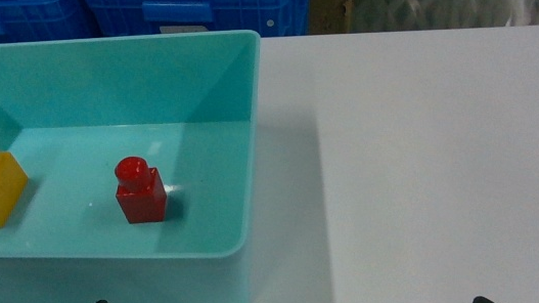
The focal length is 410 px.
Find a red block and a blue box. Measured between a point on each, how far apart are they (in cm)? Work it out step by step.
Red block: pixel (141, 197), depth ≈ 33.2 cm
Blue box: pixel (75, 105), depth ≈ 42.4 cm
Offset in the image plane ≈ 13.1 cm
Depth offset = 42.4 - 33.2 = 9.2 cm
Straight-line distance = √(offset in the image plane² + depth offset²) = √(13.1² + 9.2²) = 16.0 cm
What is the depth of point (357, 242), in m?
0.327
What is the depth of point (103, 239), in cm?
34.2
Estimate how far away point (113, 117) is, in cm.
43.2
